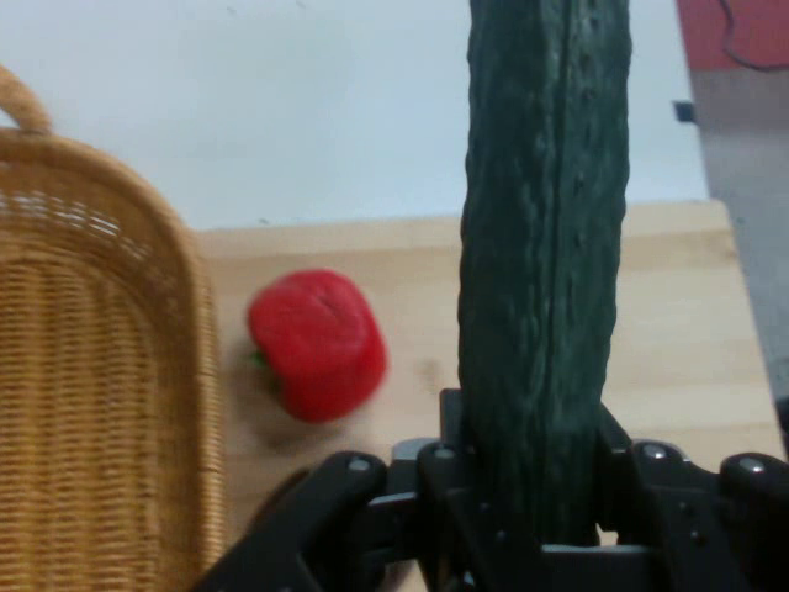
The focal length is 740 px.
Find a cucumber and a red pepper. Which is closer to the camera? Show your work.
Cucumber: pixel (549, 61), depth ≈ 12.8 cm
Red pepper: pixel (313, 329), depth ≈ 37.3 cm
Comparison: 12.8 < 37.3
Answer: cucumber
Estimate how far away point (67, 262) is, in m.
0.44
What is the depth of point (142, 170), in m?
0.48
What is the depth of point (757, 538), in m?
0.13
